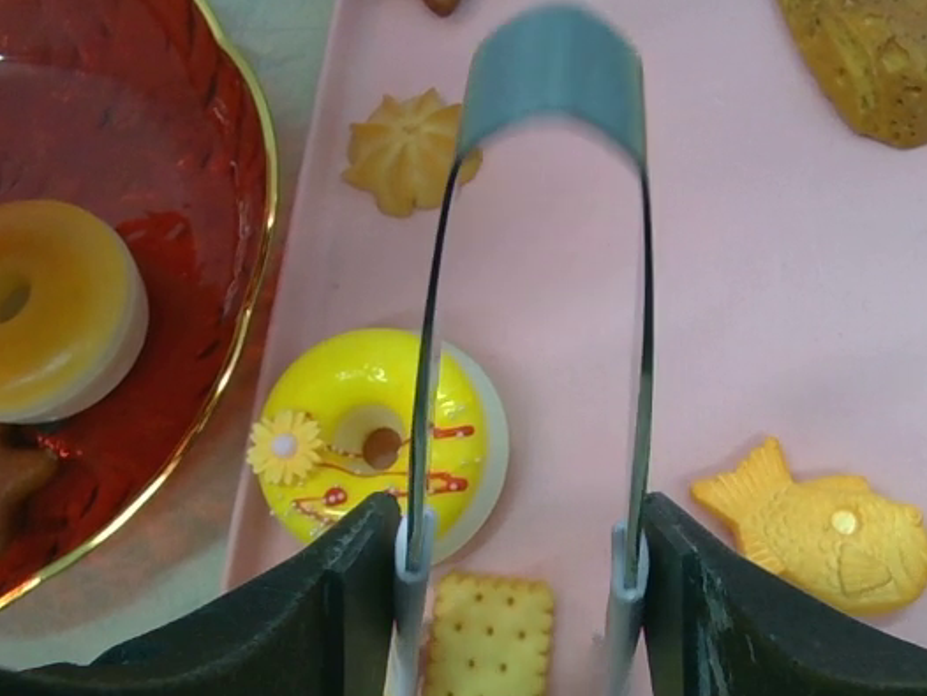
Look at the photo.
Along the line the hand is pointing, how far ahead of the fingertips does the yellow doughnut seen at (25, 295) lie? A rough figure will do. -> About 9cm, forward only.
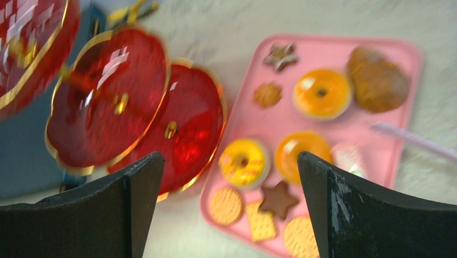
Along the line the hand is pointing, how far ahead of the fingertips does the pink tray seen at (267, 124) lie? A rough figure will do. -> About 14cm, forward only.
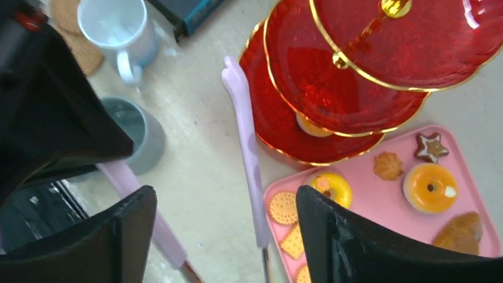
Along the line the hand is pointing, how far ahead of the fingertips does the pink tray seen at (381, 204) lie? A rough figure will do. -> About 15cm, forward only.
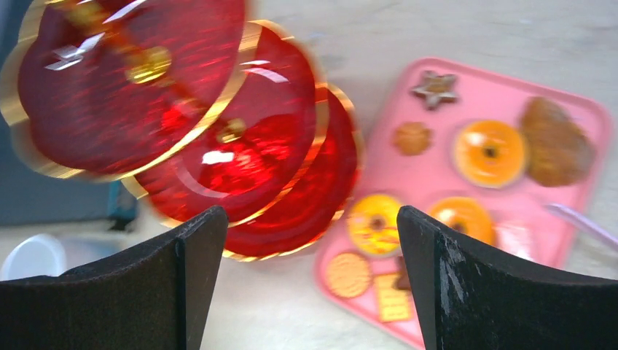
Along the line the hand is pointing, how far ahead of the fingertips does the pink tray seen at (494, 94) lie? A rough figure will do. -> About 22cm, forward only.
